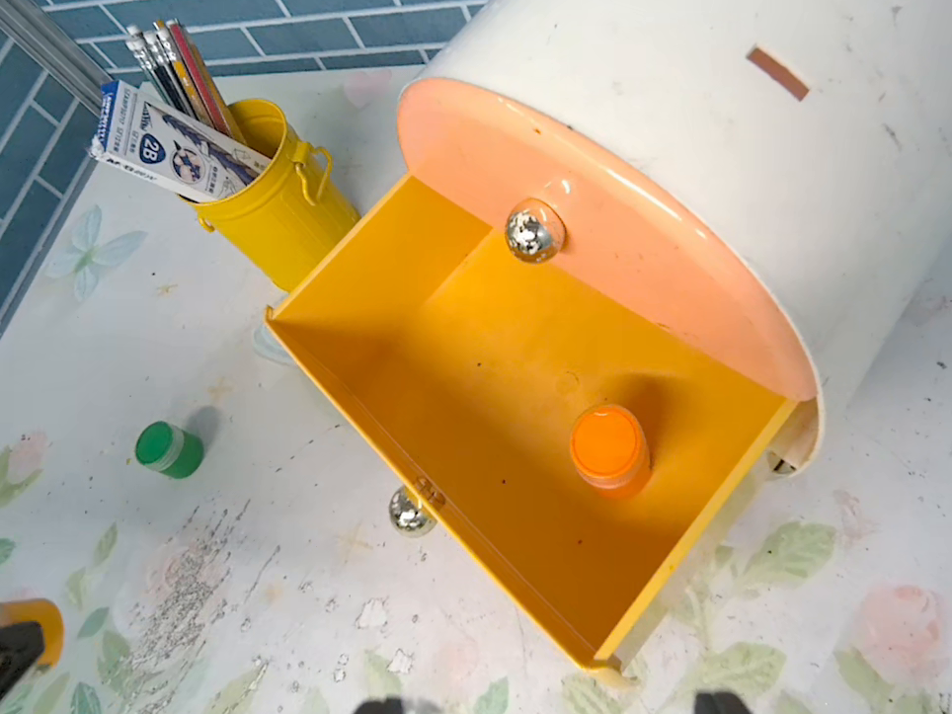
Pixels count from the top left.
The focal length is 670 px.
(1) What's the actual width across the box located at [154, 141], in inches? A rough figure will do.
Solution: Best guess: 2 in.
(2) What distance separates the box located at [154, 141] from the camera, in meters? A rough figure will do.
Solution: Roughly 0.43 m.
